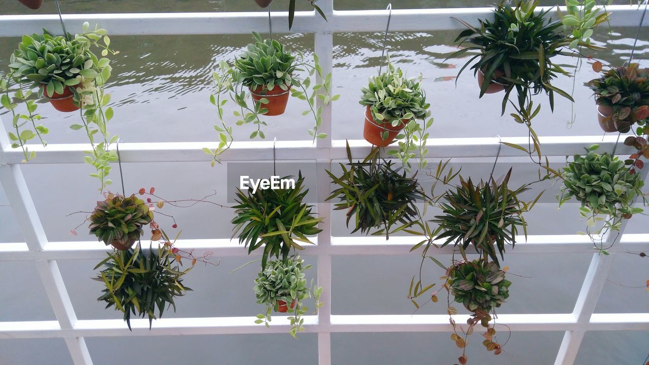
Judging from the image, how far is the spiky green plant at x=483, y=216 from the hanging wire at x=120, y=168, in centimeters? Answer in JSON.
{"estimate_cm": 113.3}

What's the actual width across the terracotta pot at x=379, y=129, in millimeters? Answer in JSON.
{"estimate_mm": 102}

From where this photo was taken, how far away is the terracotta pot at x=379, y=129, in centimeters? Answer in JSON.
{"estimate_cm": 158.7}

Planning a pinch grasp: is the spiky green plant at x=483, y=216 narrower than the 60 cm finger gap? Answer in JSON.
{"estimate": true}

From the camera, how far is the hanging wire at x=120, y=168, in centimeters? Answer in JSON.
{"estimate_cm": 167.2}

